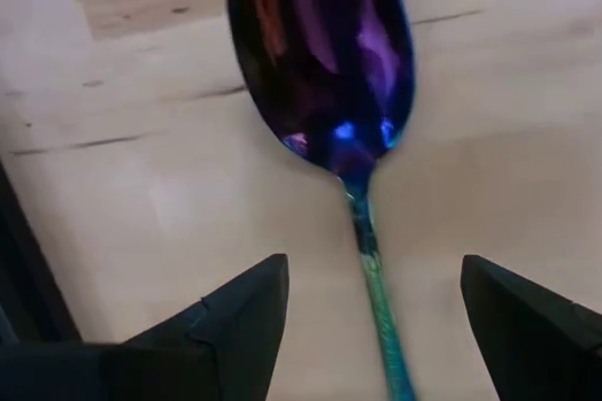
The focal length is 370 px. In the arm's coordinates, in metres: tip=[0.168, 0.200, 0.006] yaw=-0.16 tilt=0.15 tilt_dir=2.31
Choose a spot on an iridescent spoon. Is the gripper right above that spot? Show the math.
Iridescent spoon: at (325, 52)
Going straight down, the gripper lands at: (383, 253)
Error right in the picture ≈ -0.016 m
Error up in the picture ≈ 0.062 m
Picture right, in the arm's axes = (cos(yaw), sin(yaw)) = (cos(-0.16), sin(-0.16)) = (0.987, -0.159)
Picture up, in the arm's axes = (-sin(yaw), cos(yaw)) = (0.159, 0.987)
Move = error right × picture right + error up × picture up = -0.016 × (0.987, -0.159) + 0.062 × (0.159, 0.987) = (-0.006, 0.064) m
Goal = tip + move = (0.168, 0.200) + (-0.006, 0.064) = (0.162, 0.264) m
Length of the move = √((-0.006)² + 0.064²) = 0.064 m
Lined up (within 0.02 m)? 0.064 ≥ 0.02, so no
